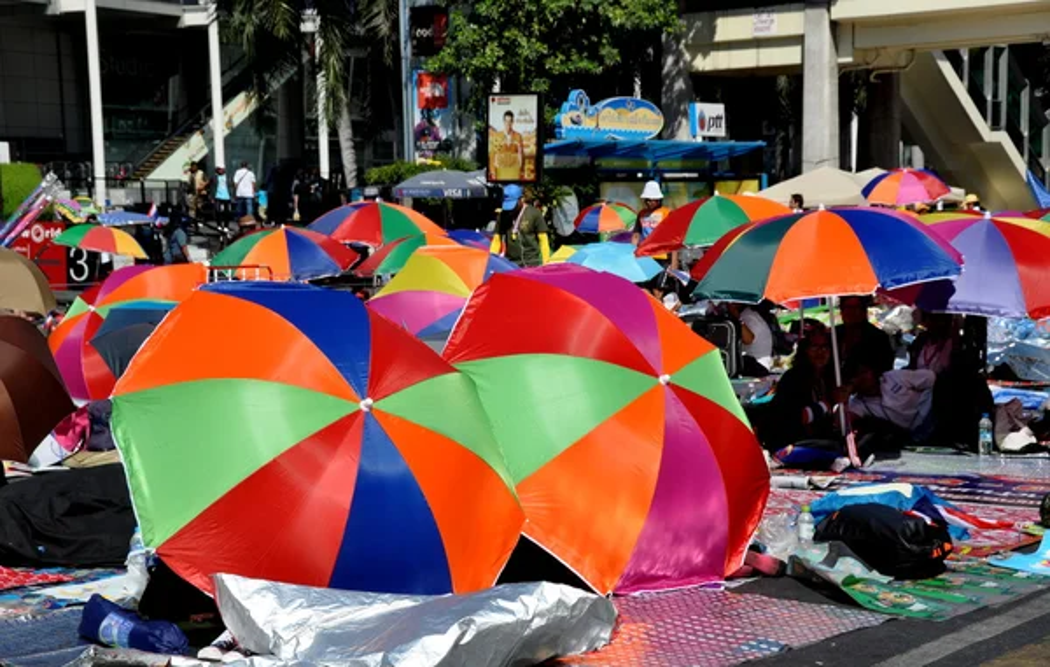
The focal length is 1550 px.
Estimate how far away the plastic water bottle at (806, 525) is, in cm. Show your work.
Edges: (804, 504), (807, 546)
True size ≈ 24.4 cm
Apparent size = √((807 − 804)² + (546 − 504)²) = 42 px
Distance from the camera = focal length × true size / apparent size = 1550 × 24.4 / 42 = 900.5 cm
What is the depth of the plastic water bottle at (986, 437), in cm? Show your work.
Edges: (984, 415), (986, 454)
True size ≈ 31.6 cm
Apparent size = √((986 − 984)² + (454 − 415)²) = 39 px
Distance from the camera = focal length × true size / apparent size = 1550 × 31.6 / 39 = 1255.9 cm
